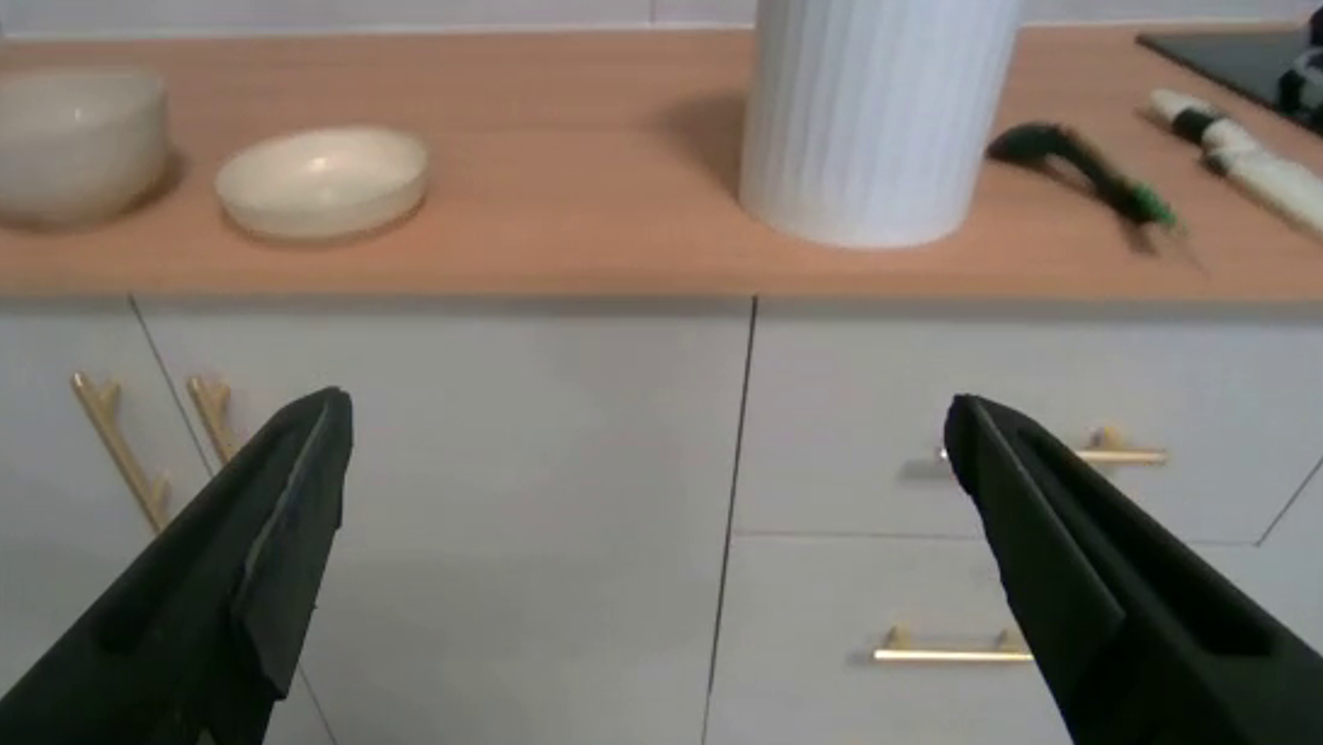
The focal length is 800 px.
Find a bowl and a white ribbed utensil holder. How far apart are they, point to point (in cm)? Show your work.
Bowl: pixel (47, 141), depth ≈ 44.0 cm
White ribbed utensil holder: pixel (877, 86), depth ≈ 40.4 cm
Difference across the image ≈ 45.1 cm
Depth difference = 44.0 − 40.4 = 3.6 cm
Total distance = √(difference across the image² + depth difference²) = √(45.1² + 3.6²) = 45.2 cm
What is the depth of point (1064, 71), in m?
0.722
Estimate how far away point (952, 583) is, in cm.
63.1
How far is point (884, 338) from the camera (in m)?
0.482
